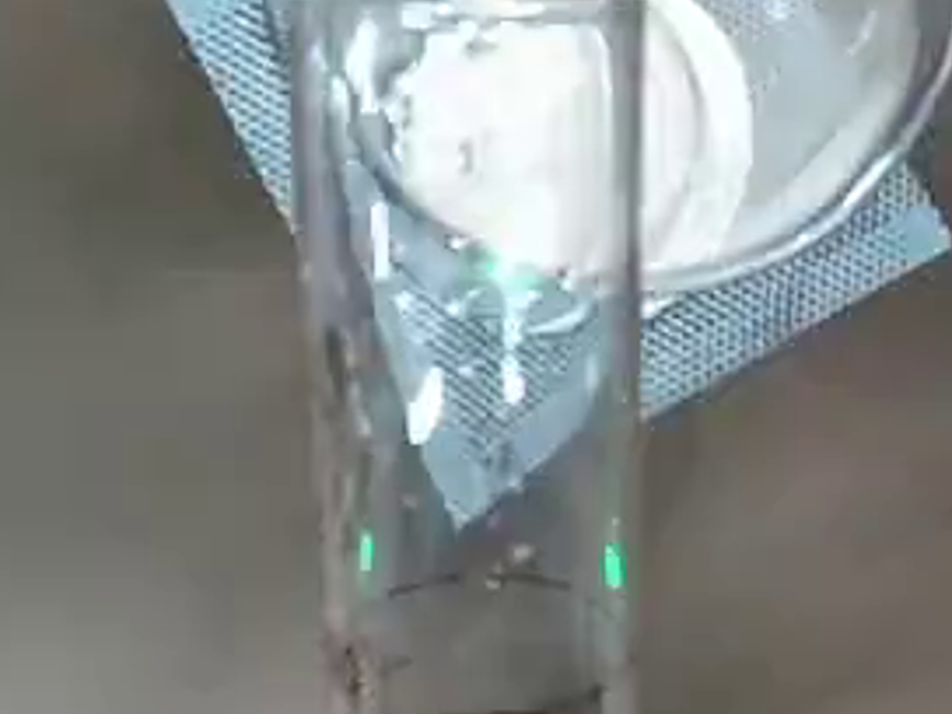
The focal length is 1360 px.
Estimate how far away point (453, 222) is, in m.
0.116
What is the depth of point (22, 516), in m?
0.396
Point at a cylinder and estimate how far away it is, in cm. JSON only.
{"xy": [467, 127], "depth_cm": 11.5}
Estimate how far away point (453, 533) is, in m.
0.124
